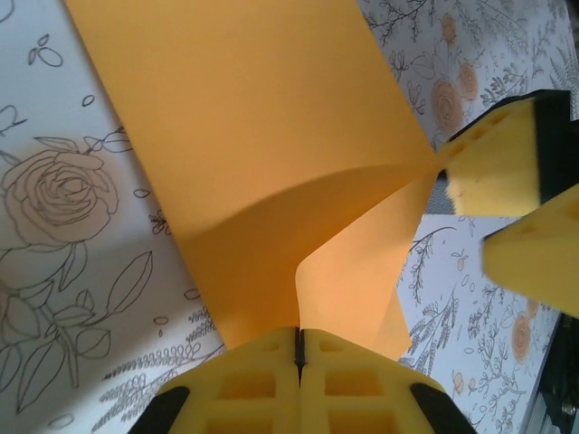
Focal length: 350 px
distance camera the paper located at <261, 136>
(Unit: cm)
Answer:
13.1
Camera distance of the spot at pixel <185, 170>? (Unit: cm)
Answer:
11.5
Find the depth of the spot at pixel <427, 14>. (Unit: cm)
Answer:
22.0
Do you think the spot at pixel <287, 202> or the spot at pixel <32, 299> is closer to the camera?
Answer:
spot at pixel <32, 299>
